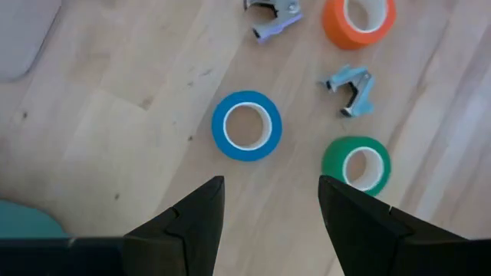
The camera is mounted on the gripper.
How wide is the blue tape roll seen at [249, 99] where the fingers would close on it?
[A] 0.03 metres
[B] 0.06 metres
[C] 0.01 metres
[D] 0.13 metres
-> [B] 0.06 metres
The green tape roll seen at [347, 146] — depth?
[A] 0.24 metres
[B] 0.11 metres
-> [A] 0.24 metres
